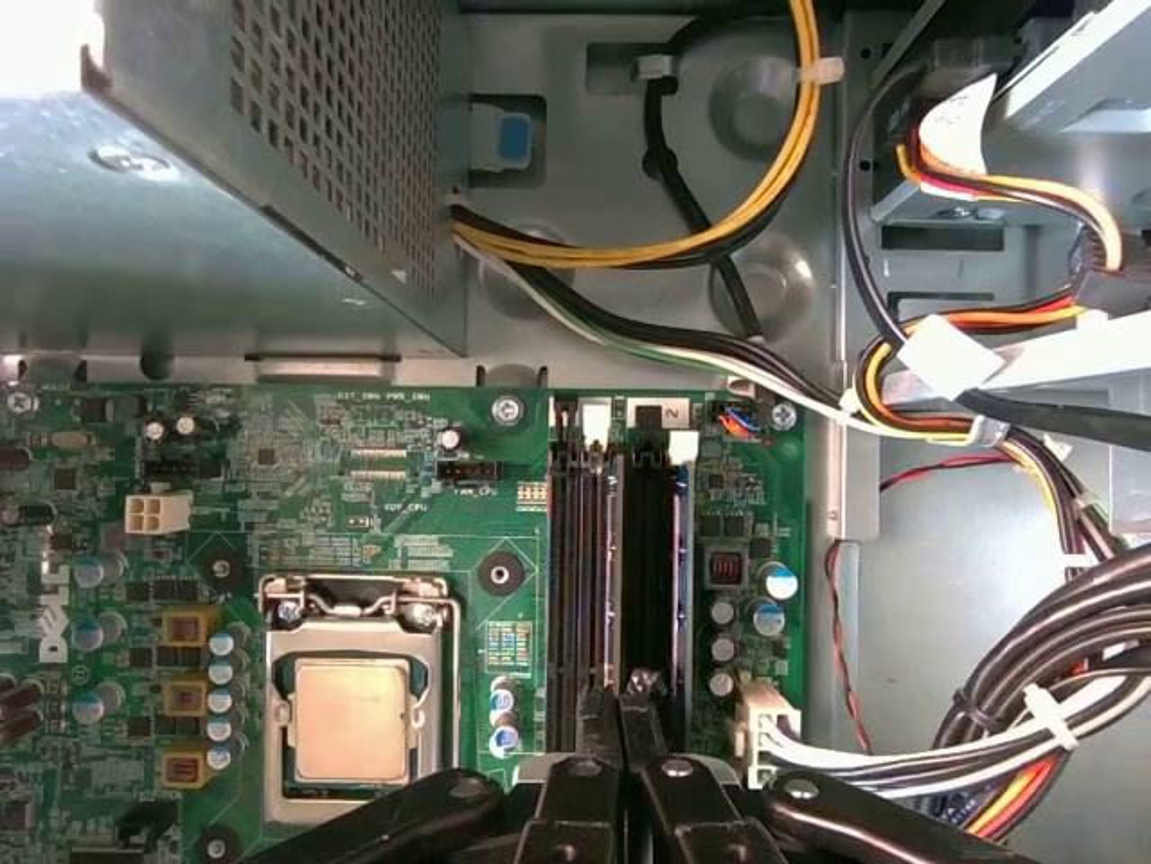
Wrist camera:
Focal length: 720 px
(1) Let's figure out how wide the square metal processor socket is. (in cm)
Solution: Maybe 3.0 cm.
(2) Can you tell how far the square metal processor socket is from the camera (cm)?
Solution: 18.3 cm or so.
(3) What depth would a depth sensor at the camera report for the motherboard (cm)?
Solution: Depth: 18.7 cm.
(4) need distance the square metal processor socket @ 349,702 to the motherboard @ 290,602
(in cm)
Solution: About 3.1 cm.
